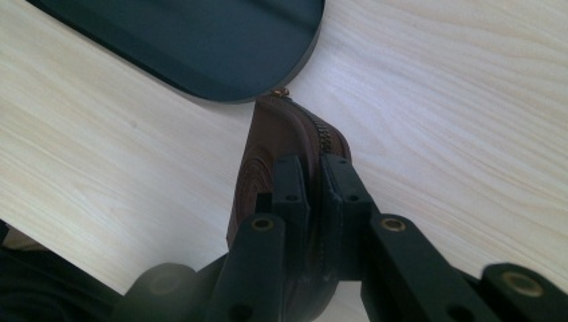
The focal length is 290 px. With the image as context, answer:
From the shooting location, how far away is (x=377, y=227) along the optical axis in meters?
0.069

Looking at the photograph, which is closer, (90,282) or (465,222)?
(465,222)

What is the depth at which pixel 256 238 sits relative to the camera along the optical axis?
0.066 meters

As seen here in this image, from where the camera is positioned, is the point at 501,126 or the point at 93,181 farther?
the point at 93,181

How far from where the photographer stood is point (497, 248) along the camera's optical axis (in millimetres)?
241

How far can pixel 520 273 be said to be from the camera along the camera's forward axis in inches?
2.18

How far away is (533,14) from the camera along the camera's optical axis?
22.0 centimetres

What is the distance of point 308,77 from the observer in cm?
24.2

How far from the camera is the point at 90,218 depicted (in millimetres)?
274

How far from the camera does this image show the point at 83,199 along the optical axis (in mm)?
273

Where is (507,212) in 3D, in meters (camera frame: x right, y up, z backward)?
(0.184, -0.043, -0.237)

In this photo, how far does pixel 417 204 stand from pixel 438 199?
0.058 feet

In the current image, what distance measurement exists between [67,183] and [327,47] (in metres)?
0.268

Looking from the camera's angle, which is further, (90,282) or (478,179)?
(90,282)

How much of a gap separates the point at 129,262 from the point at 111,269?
0.065 feet

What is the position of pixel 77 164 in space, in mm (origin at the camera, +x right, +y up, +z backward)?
(-193, -3, -270)

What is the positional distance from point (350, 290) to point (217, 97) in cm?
20.4

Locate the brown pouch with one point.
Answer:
[281, 144]
